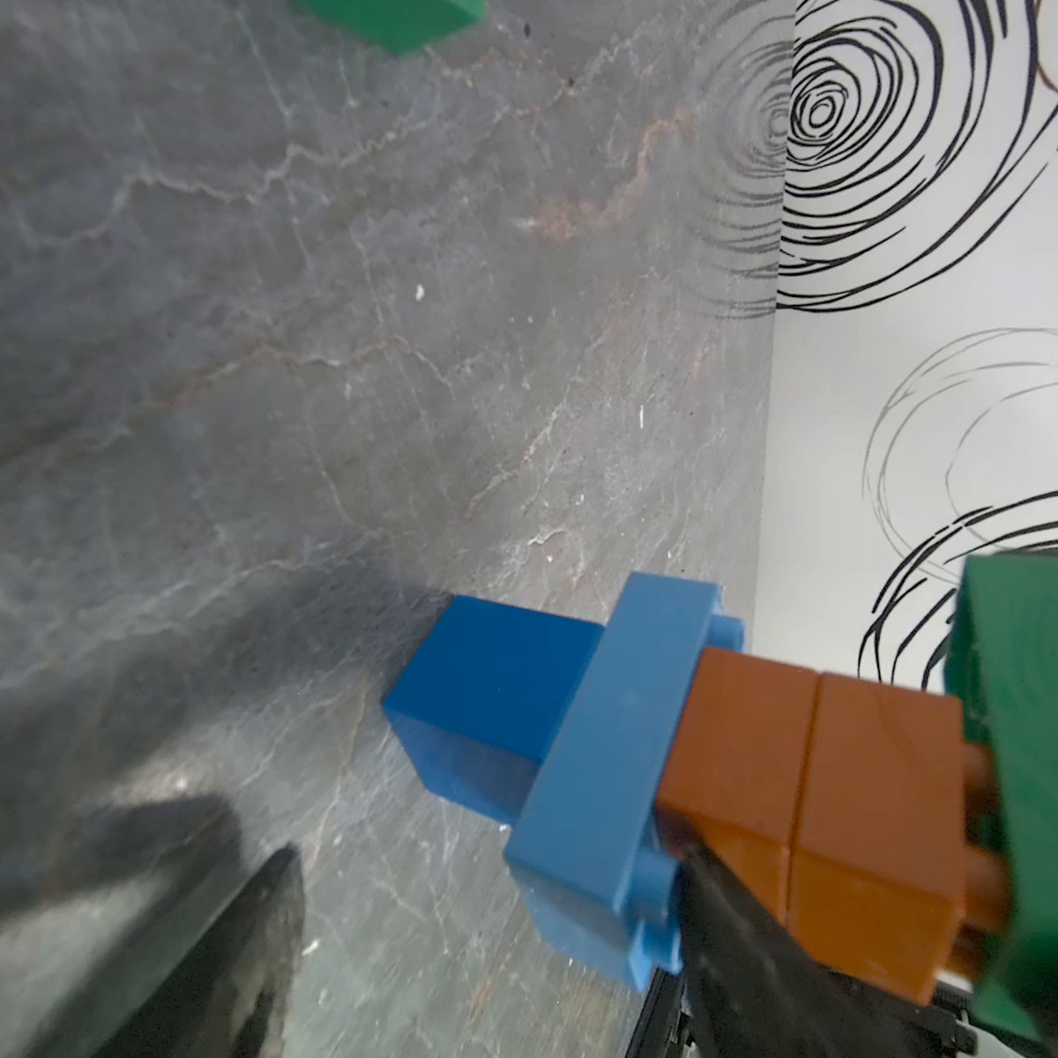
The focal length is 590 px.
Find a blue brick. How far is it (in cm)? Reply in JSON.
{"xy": [477, 703], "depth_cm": 11.9}
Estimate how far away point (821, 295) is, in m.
0.53
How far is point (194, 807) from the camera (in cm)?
8.9
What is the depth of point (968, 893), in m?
0.08
